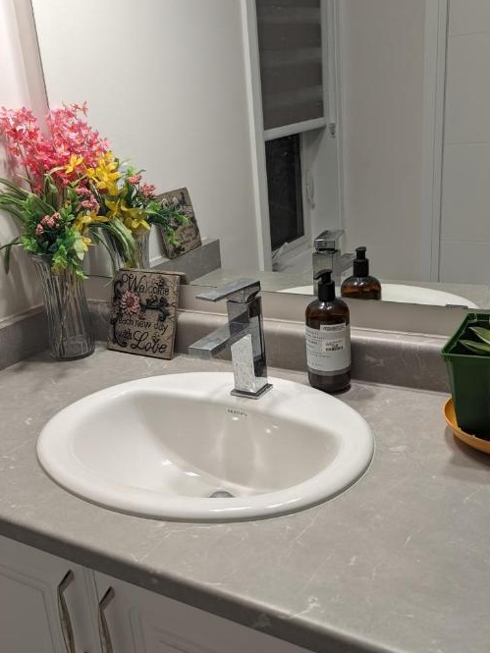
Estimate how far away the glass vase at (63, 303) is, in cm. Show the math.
Endpoints: (42, 257), (62, 360)
Real size ≈ 21.2 cm
Size in the image = √((62 - 42)² + (360 - 257)²) = 105 px
Focal length ≈ 720 px
Distance = focal length × real size / size in the image = 720 × 21.2 / 105 = 145.4 cm
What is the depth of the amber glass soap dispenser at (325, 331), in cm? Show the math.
Endpoints: (326, 269), (330, 394)
Real size ≈ 20.1 cm
Size in the image = √((330 - 326)² + (394 - 269)²) = 125 px
Distance = focal length × real size / size in the image = 720 × 20.1 / 125 = 115.8 cm
